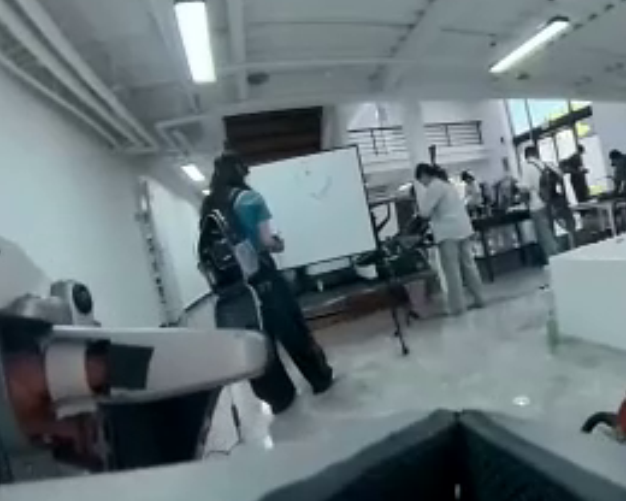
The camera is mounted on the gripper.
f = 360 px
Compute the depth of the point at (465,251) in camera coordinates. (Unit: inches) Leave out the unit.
131.0
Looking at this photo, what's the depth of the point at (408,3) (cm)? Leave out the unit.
272.1
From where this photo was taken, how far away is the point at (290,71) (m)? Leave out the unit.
3.900
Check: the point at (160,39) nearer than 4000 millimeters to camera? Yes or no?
Yes.
